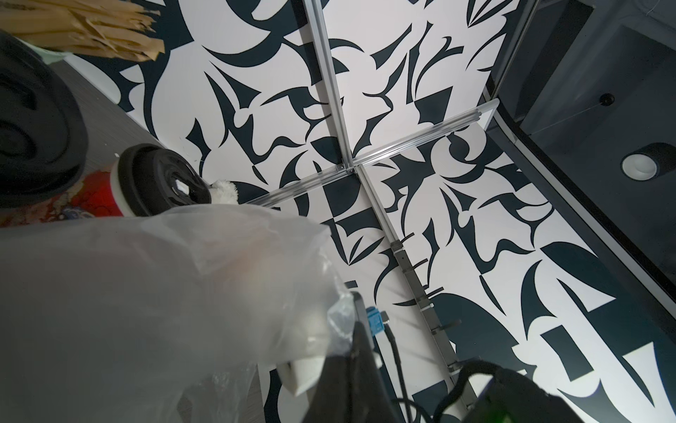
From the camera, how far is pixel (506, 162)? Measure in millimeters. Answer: Roughly 786mm.
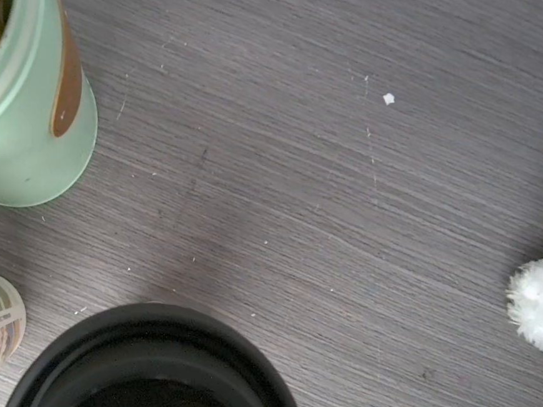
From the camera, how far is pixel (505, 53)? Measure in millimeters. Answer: Roughly 357mm.
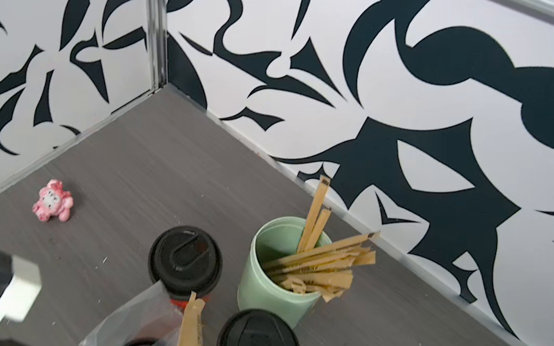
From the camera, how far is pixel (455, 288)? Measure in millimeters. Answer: Roughly 688mm.
